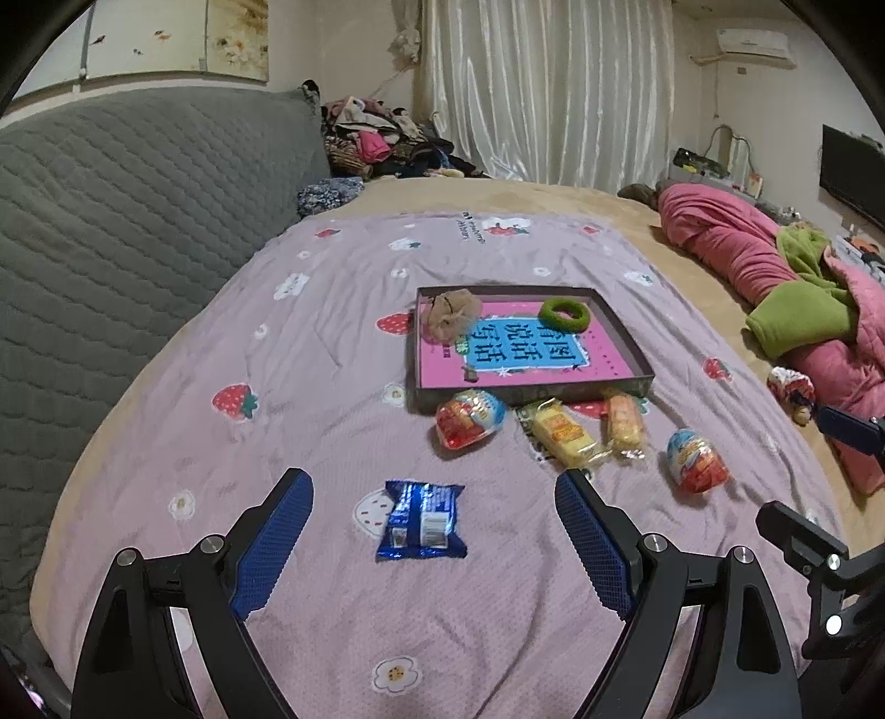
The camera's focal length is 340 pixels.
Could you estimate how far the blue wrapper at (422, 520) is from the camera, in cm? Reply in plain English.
The camera is 26.1 cm from the blue wrapper at (422, 520).
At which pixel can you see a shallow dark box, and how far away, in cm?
(625, 343), 45.3 cm
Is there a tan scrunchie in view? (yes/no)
yes
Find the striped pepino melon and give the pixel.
I can't find the striped pepino melon in this picture.
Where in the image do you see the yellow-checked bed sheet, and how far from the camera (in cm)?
I can't tell, because I don't see any yellow-checked bed sheet.
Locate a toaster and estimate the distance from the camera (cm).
I don't see the toaster anywhere in the frame.
